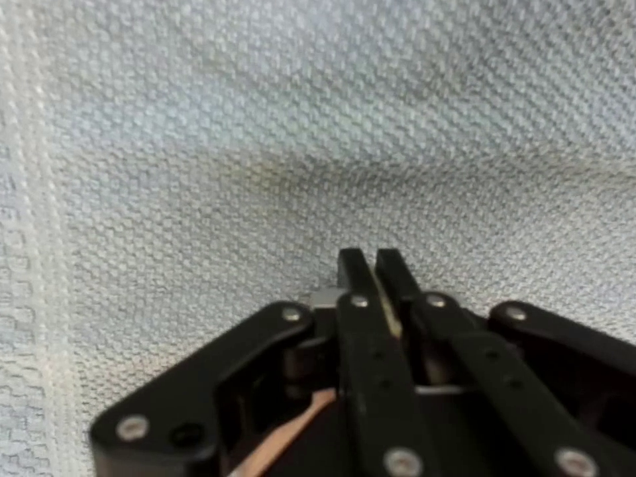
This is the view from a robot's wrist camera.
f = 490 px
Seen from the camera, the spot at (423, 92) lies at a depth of 169 millimeters.
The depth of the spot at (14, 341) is 191 millimeters.
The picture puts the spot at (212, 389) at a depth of 93 millimeters.
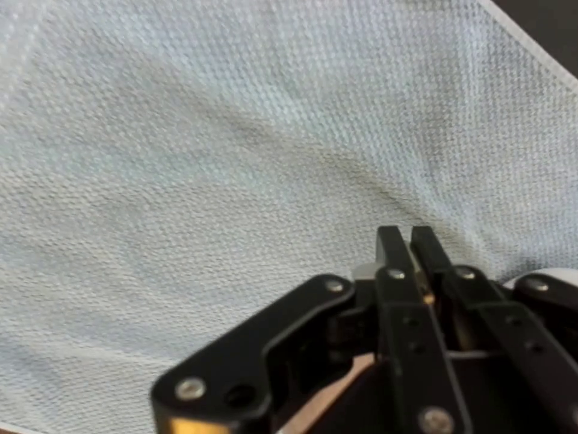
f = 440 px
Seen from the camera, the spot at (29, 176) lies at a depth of 255 millimeters.
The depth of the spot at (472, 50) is 254 millimeters.
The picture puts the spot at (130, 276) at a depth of 290 millimeters.
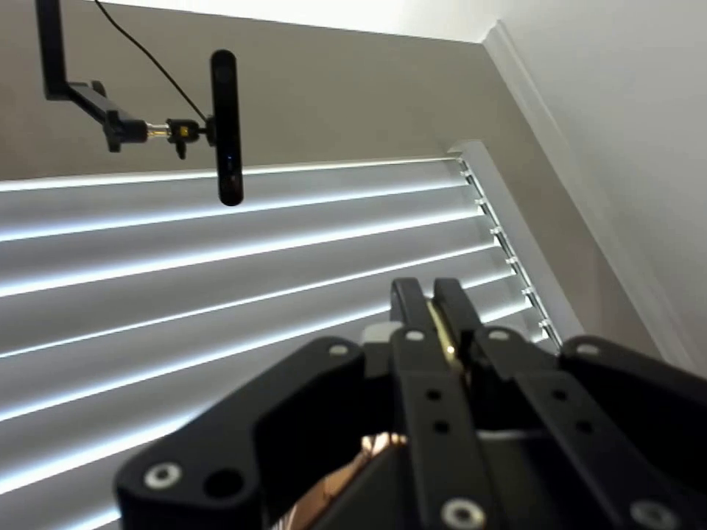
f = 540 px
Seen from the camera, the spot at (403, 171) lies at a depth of 1163 millimeters.
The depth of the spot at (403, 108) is 1249 millimeters.
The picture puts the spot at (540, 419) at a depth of 93 millimeters.
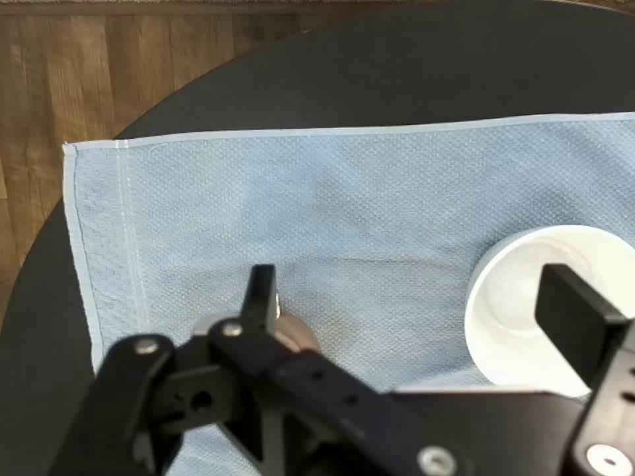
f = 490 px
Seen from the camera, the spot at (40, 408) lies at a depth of 543 millimeters.
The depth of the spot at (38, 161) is 1210 millimeters.
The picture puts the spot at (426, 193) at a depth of 459 millimeters.
